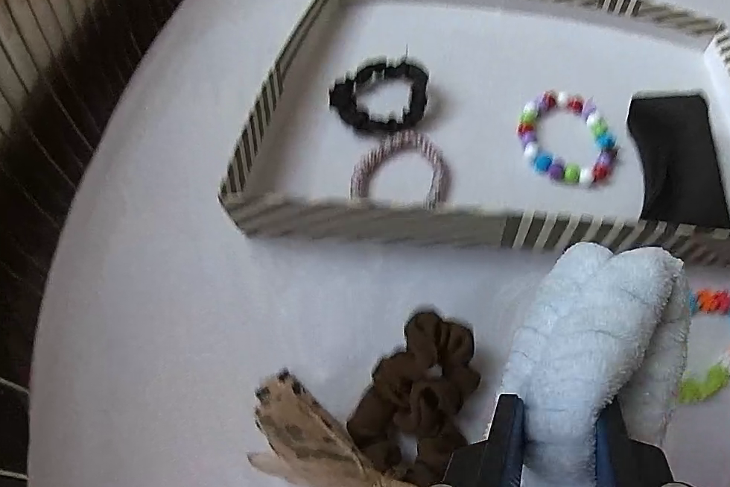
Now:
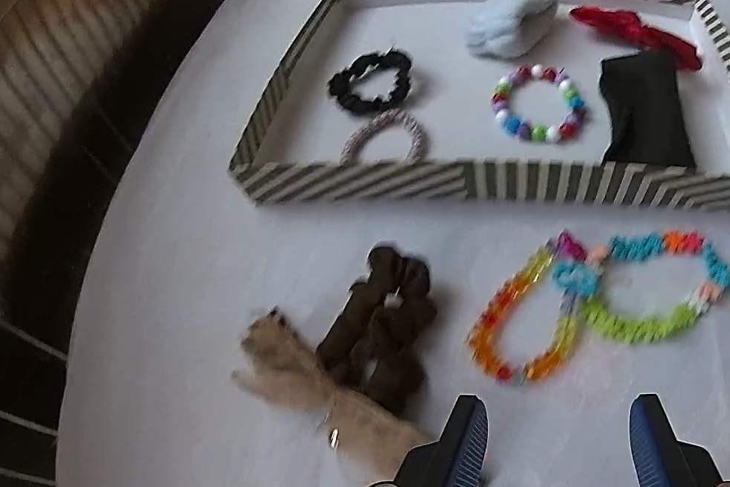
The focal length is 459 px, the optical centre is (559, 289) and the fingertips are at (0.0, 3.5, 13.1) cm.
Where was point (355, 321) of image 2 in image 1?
[391, 395]
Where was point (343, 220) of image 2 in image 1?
[357, 264]
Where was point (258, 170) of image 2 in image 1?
[256, 201]
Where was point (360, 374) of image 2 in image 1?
[398, 451]
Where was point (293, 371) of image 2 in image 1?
[327, 456]
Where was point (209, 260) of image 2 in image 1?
[196, 296]
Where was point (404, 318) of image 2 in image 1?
[450, 392]
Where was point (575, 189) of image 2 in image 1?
[616, 245]
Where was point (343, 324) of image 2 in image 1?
[377, 398]
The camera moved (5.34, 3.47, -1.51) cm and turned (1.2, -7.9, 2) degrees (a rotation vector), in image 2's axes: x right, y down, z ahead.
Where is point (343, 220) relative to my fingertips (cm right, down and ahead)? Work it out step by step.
Match in image 1: (357, 264)
Lens distortion: too large to triangulate
Depth by eye ≈ 24.2 cm
Right of the camera ≈ -12.4 cm
Down from the camera ≈ -4.0 cm
Offset = (right, down, depth) - fingertips = (-12.4, -4.0, 24.2) - (0.0, 3.5, 13.1) = (-12.4, -7.5, 11.1) cm
Between the fingers? no
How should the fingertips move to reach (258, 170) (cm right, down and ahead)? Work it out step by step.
Match in image 1: (256, 201)
Lens distortion: too large to triangulate
Depth by eye ≈ 21.2 cm
Right of the camera ≈ -17.0 cm
Down from the camera ≈ -6.7 cm
Offset = (right, down, depth) - fingertips = (-17.0, -6.7, 21.2) - (0.0, 3.5, 13.1) = (-17.0, -10.2, 8.1) cm
Between the fingers? no
